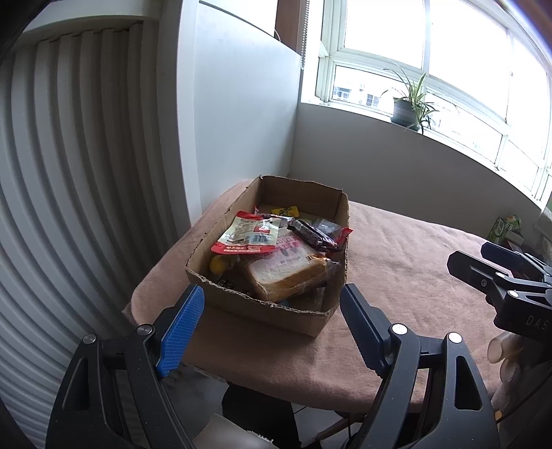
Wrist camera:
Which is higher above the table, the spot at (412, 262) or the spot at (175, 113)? the spot at (175, 113)
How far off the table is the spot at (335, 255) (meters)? about 0.051 m
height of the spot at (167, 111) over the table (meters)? about 0.193 m
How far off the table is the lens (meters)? about 0.226 m
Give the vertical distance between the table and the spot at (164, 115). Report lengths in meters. about 0.187 m
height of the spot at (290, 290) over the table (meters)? about 0.047 m
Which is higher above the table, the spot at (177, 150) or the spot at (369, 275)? the spot at (177, 150)
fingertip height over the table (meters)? about 0.117 m
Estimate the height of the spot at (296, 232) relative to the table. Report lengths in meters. about 0.050 m
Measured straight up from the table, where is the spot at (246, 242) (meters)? about 0.047 m
